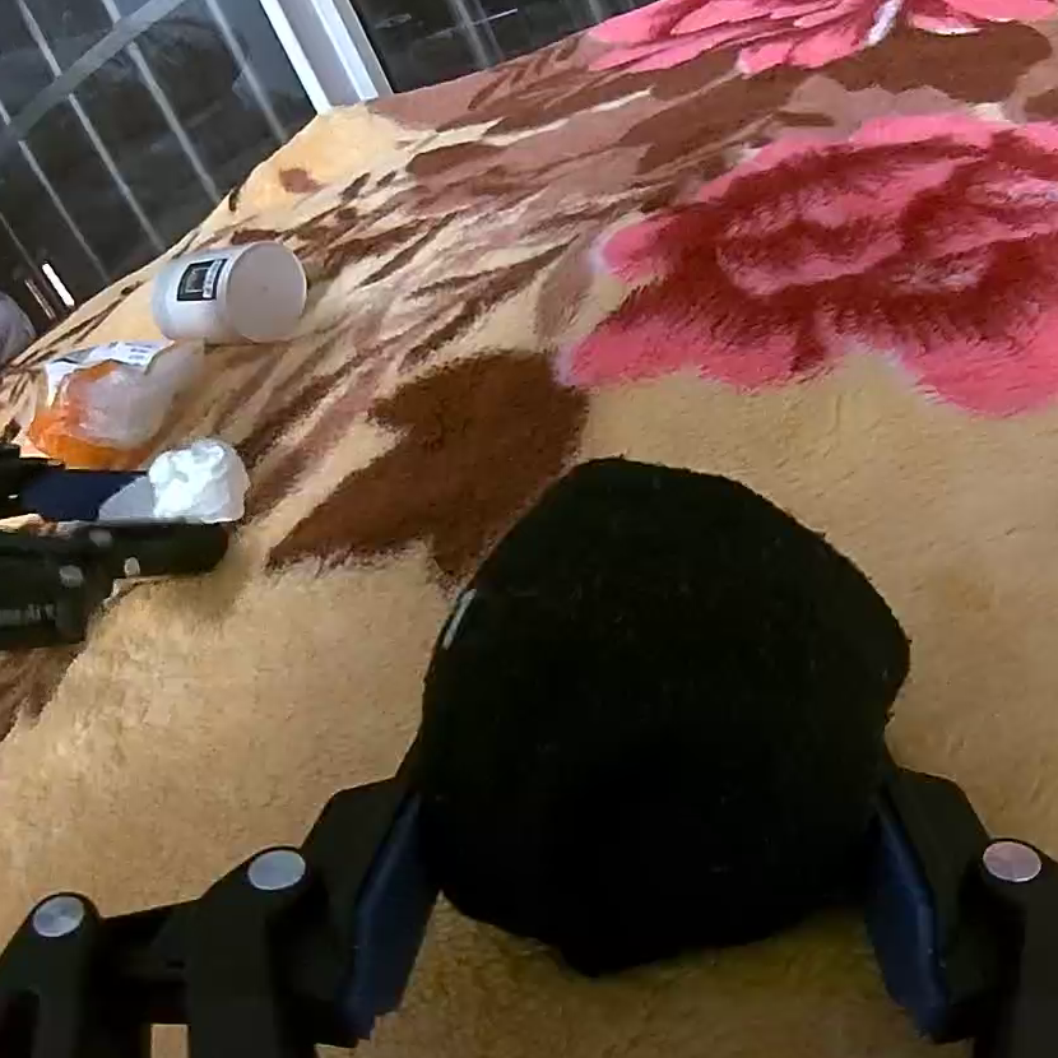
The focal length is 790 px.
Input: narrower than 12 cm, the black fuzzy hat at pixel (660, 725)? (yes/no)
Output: Yes
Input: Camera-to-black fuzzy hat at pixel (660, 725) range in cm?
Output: About 8.5 cm
